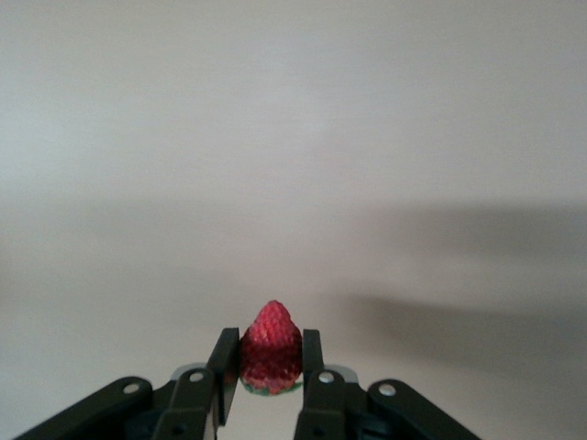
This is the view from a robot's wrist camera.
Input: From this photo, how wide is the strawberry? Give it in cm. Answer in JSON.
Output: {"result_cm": 2.6}
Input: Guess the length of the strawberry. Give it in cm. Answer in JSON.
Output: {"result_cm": 3.8}
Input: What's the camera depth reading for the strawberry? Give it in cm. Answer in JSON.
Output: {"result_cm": 14.5}
